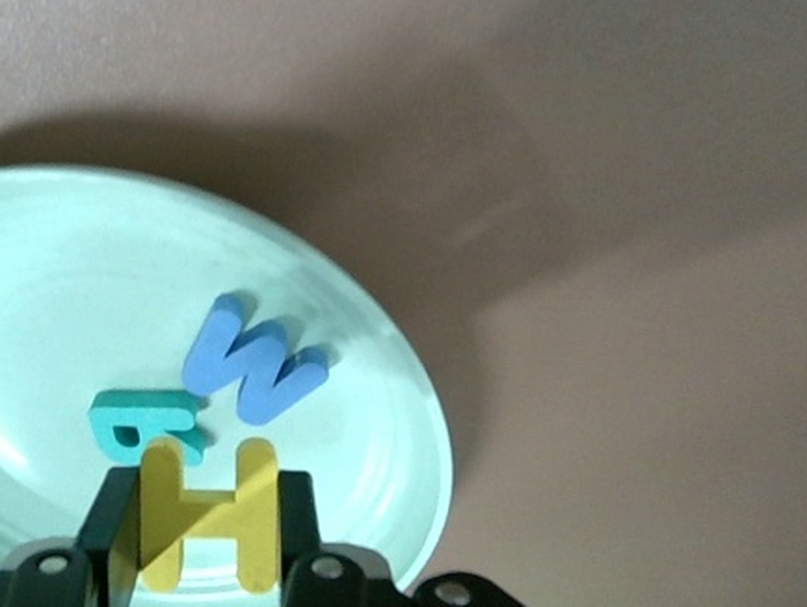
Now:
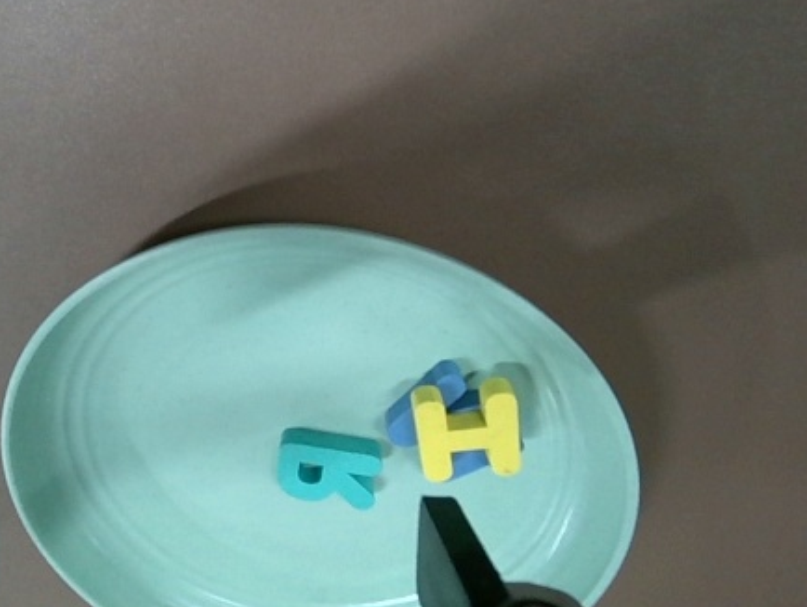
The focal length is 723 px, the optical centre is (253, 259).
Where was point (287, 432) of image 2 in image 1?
[101, 395]
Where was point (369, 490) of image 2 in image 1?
[192, 446]
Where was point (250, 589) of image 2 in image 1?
hidden
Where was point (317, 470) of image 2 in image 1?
[132, 431]
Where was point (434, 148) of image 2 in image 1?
[134, 61]
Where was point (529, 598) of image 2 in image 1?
on the gripper
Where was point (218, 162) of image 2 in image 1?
out of view
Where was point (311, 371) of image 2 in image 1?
[99, 328]
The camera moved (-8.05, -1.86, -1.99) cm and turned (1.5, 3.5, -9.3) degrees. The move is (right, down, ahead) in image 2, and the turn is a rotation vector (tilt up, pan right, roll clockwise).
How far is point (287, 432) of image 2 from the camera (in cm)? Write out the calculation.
In image 1: (101, 395)
Lens distortion: small
With the camera's turn undone = (101, 395) rotated by (-1.5, -3.5, 9.3) degrees = (31, 386)
Disparity in x = 31 − 287 = -256 px
Pixels from centre = 31 − 253 = -222 px
Depth = (focal length × move right − pixels from centre × move ahead) / disparity = (723 × (-8.05) − (-222) × (-1.99)) / (-256) = (-5820.15 − 441.78) / (-256) = -6261.93 / (-256) = 24.5 cm
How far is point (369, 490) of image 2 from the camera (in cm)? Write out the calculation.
In image 1: (192, 446)
Lens distortion: small
With the camera's turn undone = (192, 446) rotated by (-1.5, -3.5, 9.3) degrees = (115, 452)
Disparity in x = 115 − 369 = -254 px
Pixels from centre = 115 − 253 = -138 px
Depth = (focal length × move right − pixels from centre × move ahead) / disparity = (723 × (-8.05) − (-138) × (-1.99)) / (-254) = (-5820.15 − 274.62) / (-254) = -6094.77 / (-254) = 24.0 cm
